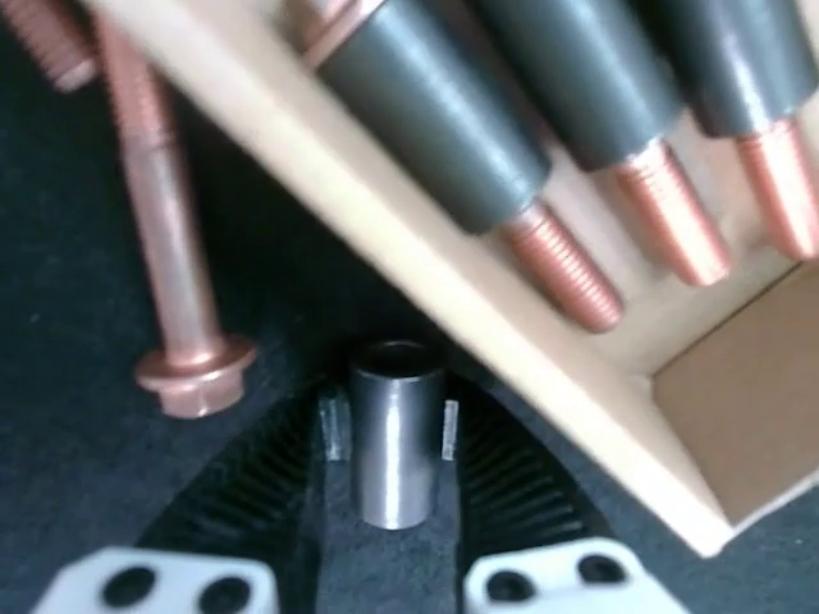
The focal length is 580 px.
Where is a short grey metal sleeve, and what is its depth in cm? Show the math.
Pixel: (397, 448)
Endpoints: (399, 340), (406, 528)
Size in pixels = √((406 - 399)² + (528 - 340)²) = 188 px
True size ≈ 3.7 cm
Depth = focal length × true size / size in pixels = 580 × 3.7 / 188 = 11.4 cm
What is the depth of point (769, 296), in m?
0.115
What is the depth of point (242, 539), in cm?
8.1
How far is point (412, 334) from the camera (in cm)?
11.8
